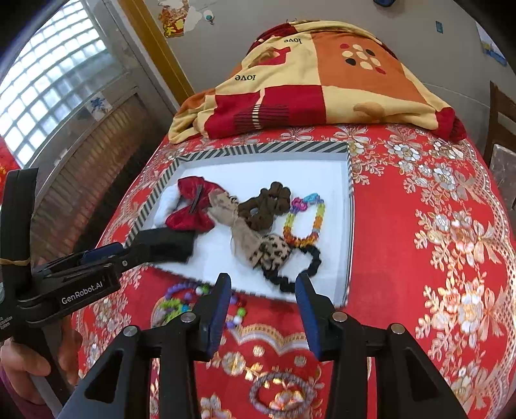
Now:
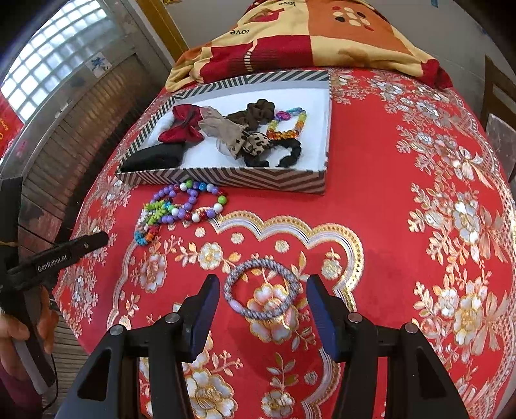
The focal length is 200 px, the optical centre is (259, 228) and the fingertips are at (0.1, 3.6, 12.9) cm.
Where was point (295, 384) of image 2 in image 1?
out of view
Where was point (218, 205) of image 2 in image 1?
[238, 318]
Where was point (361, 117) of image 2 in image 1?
[381, 203]
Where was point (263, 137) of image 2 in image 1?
[281, 243]
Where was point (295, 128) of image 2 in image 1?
[313, 229]
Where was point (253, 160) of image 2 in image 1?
[271, 276]
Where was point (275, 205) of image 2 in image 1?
[295, 321]
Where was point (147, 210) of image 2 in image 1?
[163, 308]
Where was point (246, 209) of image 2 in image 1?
[266, 322]
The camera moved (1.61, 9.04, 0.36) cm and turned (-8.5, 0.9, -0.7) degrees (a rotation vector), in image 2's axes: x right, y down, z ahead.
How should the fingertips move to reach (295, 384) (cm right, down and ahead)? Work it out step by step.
Same point in image 1: out of view, so can't triangulate
Estimated depth ≈ 12.5 cm
Right of the camera ≈ 3.0 cm
Down from the camera ≈ 12.9 cm
Offset = (right, down, depth) - fingertips = (3.0, 12.9, 12.5) - (0.1, 3.6, 12.9) = (2.9, 9.3, -0.4) cm
If I closed now, would that point be between the fingertips? no
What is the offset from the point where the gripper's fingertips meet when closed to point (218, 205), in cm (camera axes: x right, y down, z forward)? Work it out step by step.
Same point in image 1: (238, 318)
Lens distortion: too large to triangulate
Estimated depth ≈ 20.5 cm
Right of the camera = (x - centre x) * depth / focal length = (218 - 259) * 20.5 / 200 = -4.2 cm
Down from the camera = (y - centre y) * depth / focal length = (205 - 228) * 20.5 / 200 = -2.4 cm
Offset = (right, down, depth) - fingertips = (-4.2, -2.4, 20.5) - (0.1, 3.6, 12.9) = (-4.3, -6.0, 7.6) cm
If I closed now, would that point be between the fingertips? no
